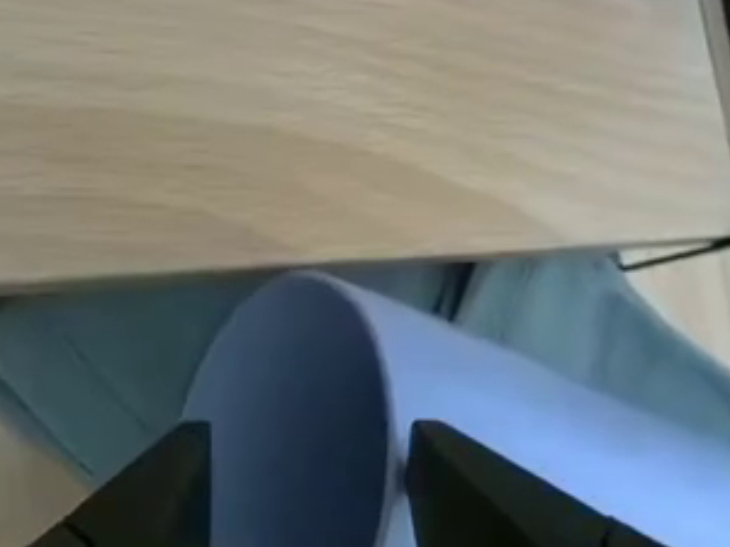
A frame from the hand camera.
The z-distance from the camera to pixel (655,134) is 23.2cm.
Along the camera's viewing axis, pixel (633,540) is 7.6cm out.
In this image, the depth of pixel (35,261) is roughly 12.5cm.
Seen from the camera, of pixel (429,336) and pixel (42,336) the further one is pixel (42,336).
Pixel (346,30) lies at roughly 17.5cm from the camera.
